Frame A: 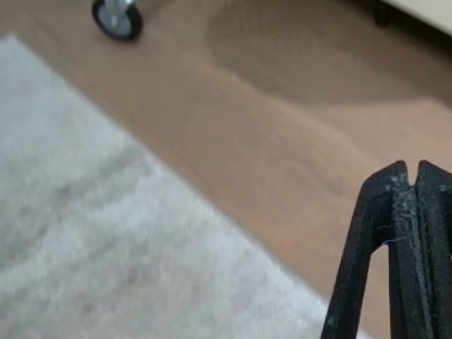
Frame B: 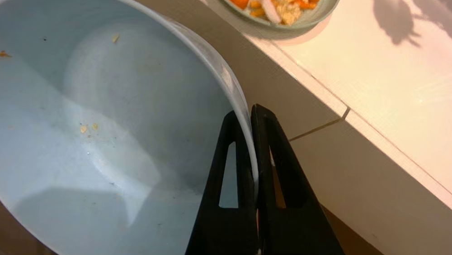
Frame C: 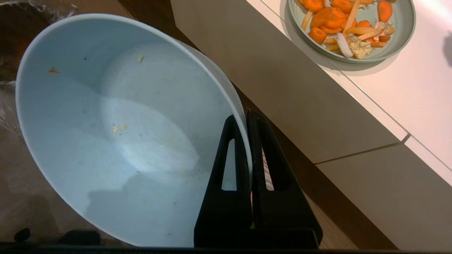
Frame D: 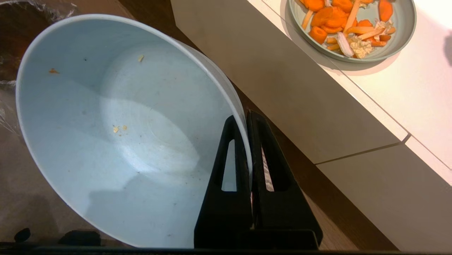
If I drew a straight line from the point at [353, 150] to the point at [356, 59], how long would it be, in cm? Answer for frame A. 25 cm
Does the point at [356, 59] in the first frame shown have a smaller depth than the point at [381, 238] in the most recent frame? no
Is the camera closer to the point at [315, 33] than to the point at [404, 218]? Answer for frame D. yes
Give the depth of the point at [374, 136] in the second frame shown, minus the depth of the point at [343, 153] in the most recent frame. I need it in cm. -9 cm
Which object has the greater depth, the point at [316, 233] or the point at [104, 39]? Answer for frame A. the point at [104, 39]
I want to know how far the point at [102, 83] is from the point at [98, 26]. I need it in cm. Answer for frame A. 19 cm
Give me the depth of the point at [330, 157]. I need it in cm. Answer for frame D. 51 cm
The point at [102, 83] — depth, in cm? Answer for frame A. 138 cm
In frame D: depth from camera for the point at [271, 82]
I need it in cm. 48 cm
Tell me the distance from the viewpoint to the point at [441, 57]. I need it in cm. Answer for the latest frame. 36 cm
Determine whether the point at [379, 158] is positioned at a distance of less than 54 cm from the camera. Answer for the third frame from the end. yes
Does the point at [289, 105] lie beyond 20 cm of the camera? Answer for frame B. yes
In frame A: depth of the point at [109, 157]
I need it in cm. 122 cm
